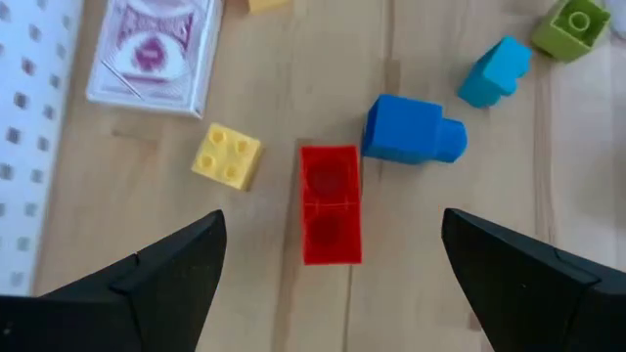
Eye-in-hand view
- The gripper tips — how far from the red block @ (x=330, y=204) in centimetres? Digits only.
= 6.1
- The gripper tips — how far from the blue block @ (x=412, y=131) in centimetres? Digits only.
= 9.7
